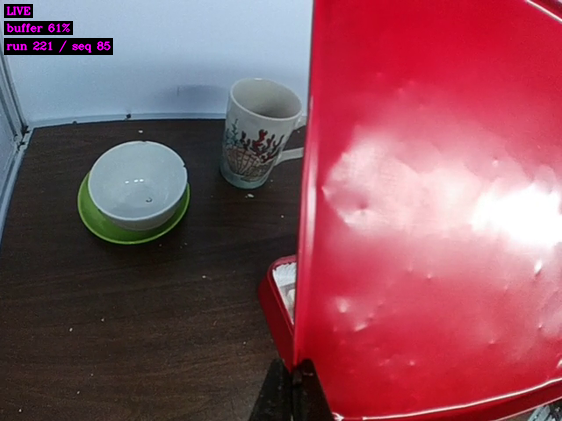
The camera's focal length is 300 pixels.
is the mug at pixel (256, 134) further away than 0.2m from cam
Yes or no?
yes

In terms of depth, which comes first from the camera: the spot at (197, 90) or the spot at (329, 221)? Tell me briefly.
The spot at (329, 221).

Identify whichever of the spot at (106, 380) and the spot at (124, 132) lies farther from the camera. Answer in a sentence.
The spot at (124, 132) is further.

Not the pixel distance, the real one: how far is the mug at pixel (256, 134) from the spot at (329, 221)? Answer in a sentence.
My estimate is 0.271m.

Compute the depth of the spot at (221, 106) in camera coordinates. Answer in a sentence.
It's roughly 0.510m from the lens.

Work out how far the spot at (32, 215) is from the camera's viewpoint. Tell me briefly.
Somewhere near 0.290m.

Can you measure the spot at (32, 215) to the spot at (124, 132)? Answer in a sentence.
It's about 0.196m.

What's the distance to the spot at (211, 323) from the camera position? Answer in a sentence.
The spot at (211, 323) sits about 0.307m away.

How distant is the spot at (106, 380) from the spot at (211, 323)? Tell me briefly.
Straight line: 0.134m.

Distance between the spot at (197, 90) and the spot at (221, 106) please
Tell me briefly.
0.059m or so.

